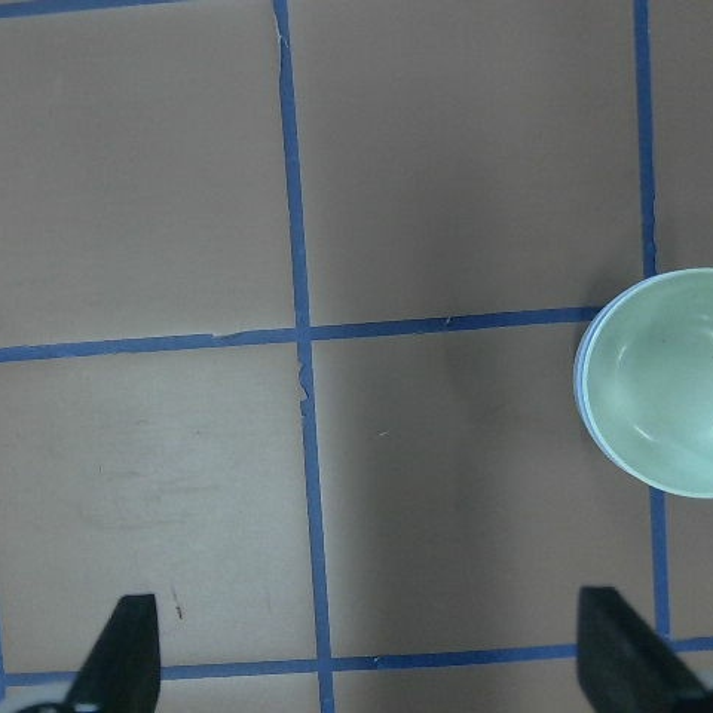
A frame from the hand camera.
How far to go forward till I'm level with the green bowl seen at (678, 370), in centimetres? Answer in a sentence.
In the gripper's forward direction, the gap from the tips to the green bowl seen at (678, 370) measures 31cm.

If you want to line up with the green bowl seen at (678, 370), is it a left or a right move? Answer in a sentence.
For alignment with the green bowl seen at (678, 370), the direction of travel is right.

